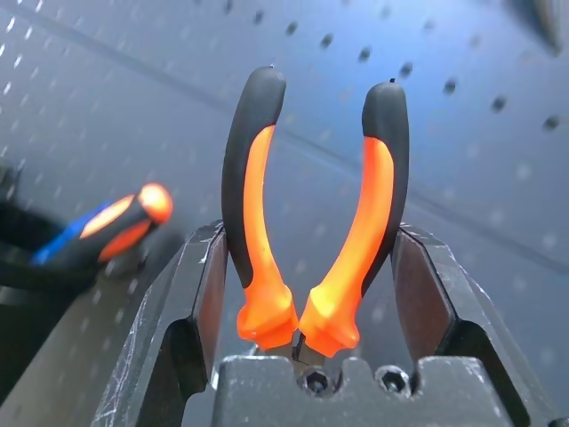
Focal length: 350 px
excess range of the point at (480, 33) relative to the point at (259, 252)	0.069 metres.
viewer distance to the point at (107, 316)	0.253 metres.
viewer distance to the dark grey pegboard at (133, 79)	0.258 metres.
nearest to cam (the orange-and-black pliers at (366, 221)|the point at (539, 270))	The orange-and-black pliers at (366, 221).
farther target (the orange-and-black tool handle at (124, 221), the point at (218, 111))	The point at (218, 111).
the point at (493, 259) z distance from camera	0.173 metres.
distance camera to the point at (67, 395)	0.262 metres.
